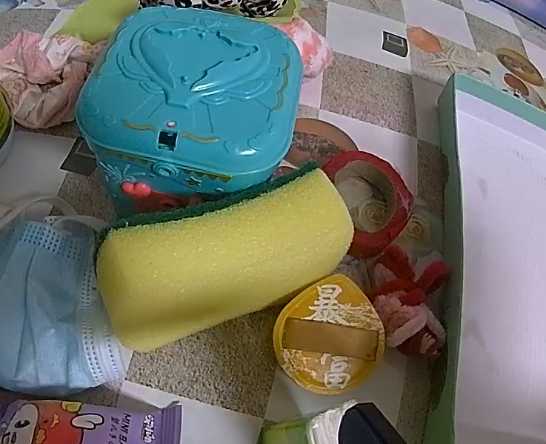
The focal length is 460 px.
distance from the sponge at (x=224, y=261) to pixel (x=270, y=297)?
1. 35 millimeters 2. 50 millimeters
1. 35 millimeters
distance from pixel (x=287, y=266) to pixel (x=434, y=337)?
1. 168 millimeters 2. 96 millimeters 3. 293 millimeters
2. 96 millimeters
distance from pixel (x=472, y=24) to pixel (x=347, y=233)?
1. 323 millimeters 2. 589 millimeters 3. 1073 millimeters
1. 323 millimeters
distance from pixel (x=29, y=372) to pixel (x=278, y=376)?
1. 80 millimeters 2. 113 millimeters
2. 113 millimeters
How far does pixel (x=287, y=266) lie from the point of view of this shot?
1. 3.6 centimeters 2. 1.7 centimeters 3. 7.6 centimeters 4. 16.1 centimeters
4. 16.1 centimeters
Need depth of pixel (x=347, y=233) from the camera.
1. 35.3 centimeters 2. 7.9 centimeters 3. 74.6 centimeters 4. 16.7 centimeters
4. 16.7 centimeters
